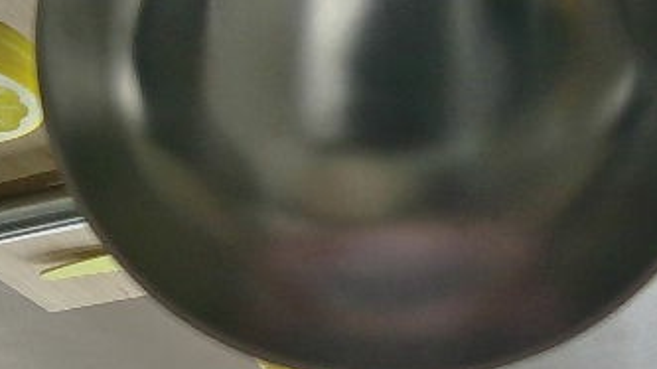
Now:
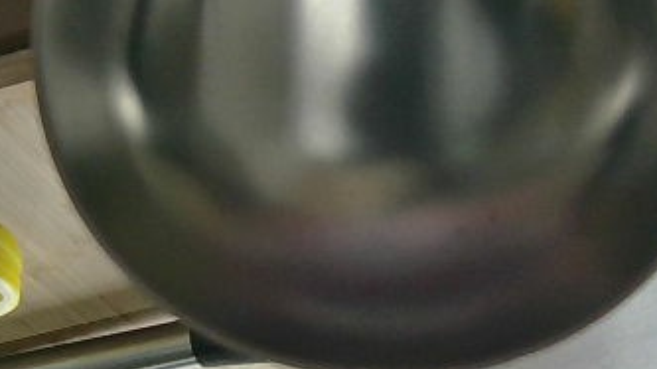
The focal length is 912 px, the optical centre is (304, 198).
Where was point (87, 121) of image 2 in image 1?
moved
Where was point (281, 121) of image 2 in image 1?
moved
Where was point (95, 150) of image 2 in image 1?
on the gripper
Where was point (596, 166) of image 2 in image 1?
on the gripper
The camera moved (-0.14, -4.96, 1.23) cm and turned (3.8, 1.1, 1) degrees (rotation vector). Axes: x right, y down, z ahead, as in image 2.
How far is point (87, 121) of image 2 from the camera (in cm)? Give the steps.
Match in image 1: it moved, so can't triangulate
Depth ≈ 9.9 cm
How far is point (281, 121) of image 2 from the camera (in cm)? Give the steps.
Match in image 1: it moved, so can't triangulate
Depth ≈ 8.7 cm
